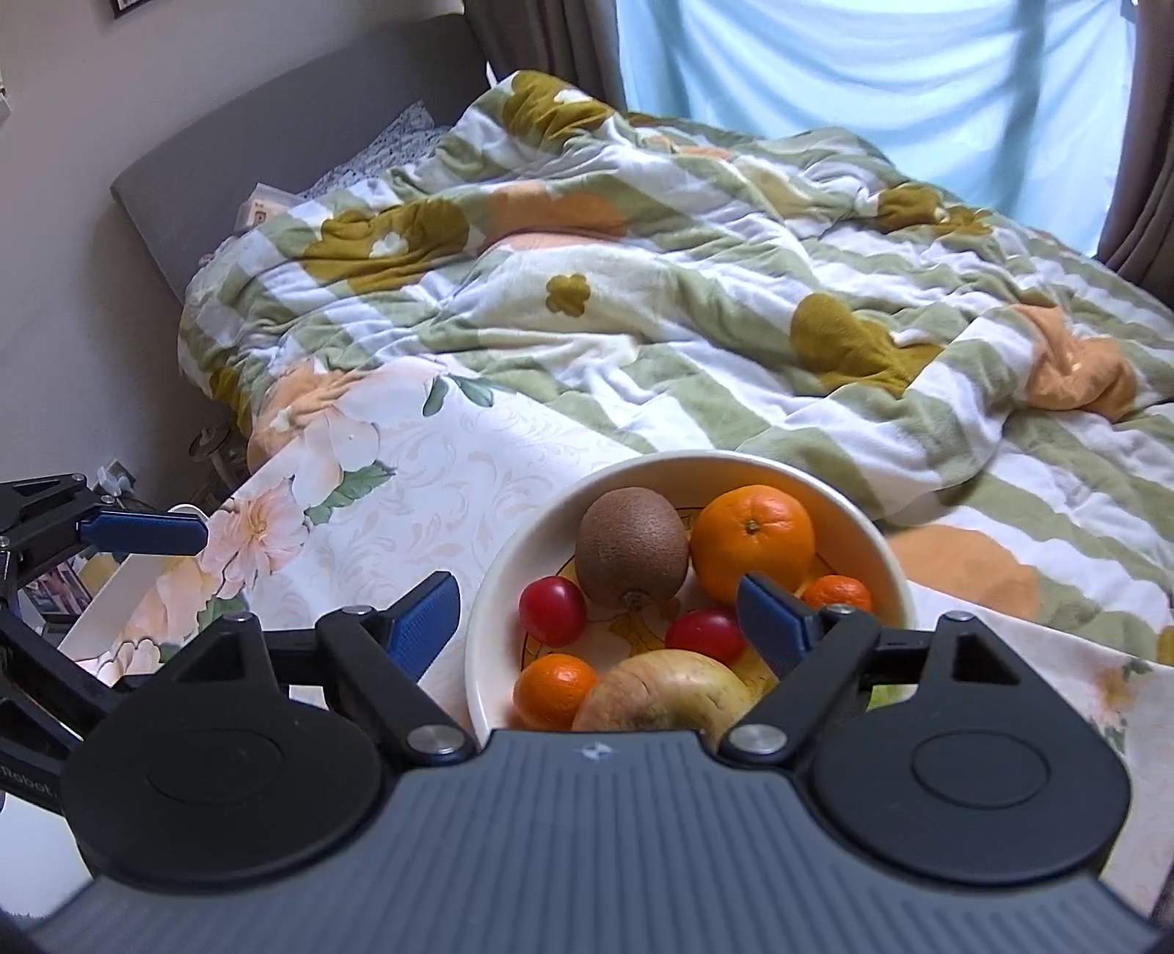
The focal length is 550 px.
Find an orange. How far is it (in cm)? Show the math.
Position in the image: (756, 528)
Edge pixels: (691, 555), (813, 530)
Apparent size = sqrt((813 - 691)^2 + (555 - 530)^2) = 125 px
Real size ≈ 5.5 cm
Distance = focal length * real size / apparent size = 550 * 5.5 / 125 = 24.2 cm
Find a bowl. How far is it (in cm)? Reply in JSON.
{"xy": [850, 548], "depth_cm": 23.3}
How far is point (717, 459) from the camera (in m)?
0.27
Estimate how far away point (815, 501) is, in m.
0.25
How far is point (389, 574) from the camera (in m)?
0.29
